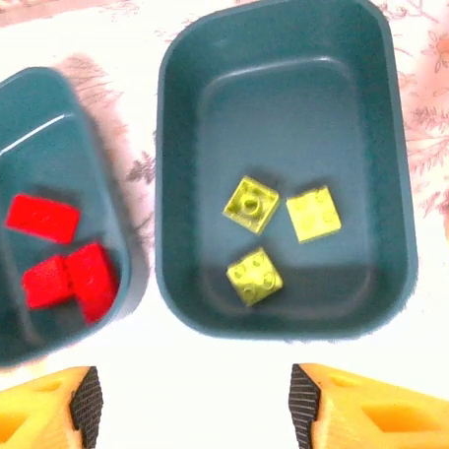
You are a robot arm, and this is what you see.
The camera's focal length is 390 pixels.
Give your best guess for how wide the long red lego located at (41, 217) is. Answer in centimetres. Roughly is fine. Around 3 cm, I'd say.
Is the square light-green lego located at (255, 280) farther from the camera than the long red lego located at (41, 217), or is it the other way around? Looks like the long red lego.
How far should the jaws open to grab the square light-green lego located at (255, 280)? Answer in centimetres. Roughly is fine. 3 cm
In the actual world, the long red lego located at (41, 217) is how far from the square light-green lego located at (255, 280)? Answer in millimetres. The distance is about 203 mm.
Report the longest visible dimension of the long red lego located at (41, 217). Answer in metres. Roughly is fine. Approximately 0.07 m.
